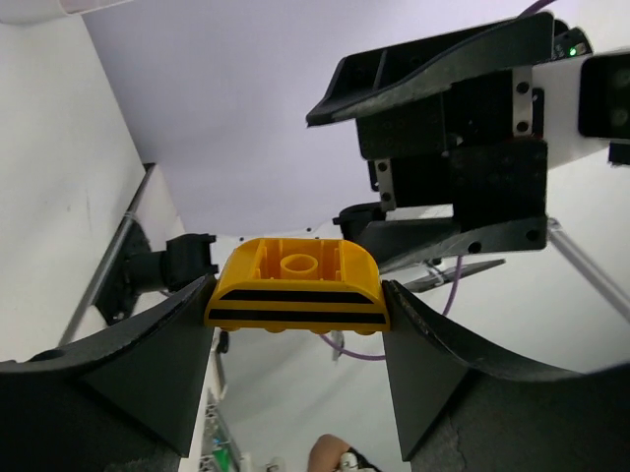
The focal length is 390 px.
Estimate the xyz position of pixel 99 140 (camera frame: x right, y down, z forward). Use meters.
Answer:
(-0.329, -0.152, 0.588)

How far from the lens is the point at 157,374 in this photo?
9.2cm

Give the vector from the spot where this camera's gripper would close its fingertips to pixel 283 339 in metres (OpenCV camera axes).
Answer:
(-0.097, 0.334, 1.188)

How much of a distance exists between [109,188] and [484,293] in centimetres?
113.8

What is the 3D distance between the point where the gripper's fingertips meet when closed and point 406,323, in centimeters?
5.4

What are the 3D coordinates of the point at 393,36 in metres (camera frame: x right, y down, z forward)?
(0.143, -0.362, 0.686)

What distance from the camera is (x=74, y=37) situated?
0.55 metres

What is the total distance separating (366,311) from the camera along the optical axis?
4.81 inches

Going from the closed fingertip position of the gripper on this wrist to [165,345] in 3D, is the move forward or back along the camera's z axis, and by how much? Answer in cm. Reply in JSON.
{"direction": "back", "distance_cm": 5.3}

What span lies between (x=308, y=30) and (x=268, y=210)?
38.9 centimetres

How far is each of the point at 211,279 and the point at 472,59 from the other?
0.15m

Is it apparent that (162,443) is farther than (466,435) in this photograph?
Yes

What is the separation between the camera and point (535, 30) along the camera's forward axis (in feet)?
0.55

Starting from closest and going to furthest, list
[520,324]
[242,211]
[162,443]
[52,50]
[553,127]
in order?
[162,443] → [553,127] → [52,50] → [242,211] → [520,324]

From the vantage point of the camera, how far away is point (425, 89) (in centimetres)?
16.7

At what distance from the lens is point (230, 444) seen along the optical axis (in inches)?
40.07

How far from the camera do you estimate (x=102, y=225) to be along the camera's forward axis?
22.07 inches

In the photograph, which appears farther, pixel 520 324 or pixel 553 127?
pixel 520 324

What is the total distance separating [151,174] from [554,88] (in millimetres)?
714

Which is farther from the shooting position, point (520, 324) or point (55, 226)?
point (520, 324)

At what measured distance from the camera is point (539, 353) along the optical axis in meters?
1.52

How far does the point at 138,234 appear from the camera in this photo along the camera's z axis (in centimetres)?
65.0

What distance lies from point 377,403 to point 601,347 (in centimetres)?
93.5

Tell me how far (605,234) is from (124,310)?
1.26 metres

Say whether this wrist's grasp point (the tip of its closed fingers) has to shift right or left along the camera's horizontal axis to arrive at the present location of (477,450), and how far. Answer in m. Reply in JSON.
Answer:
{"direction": "right", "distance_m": 0.034}

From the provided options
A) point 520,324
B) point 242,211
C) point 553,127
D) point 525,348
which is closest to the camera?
point 553,127

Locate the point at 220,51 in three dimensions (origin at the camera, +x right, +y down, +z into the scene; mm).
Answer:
(-165, -329, 673)
